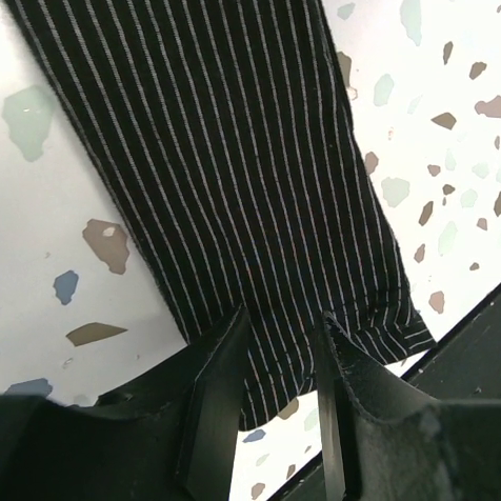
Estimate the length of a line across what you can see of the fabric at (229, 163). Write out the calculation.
Real size ≈ 9.4 cm
Edges: (126, 219), (347, 101)
Apparent size = √((347 − 126)² + (219 − 101)²) = 251 px
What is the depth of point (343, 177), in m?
0.17
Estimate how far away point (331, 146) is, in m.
0.16
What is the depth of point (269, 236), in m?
0.16
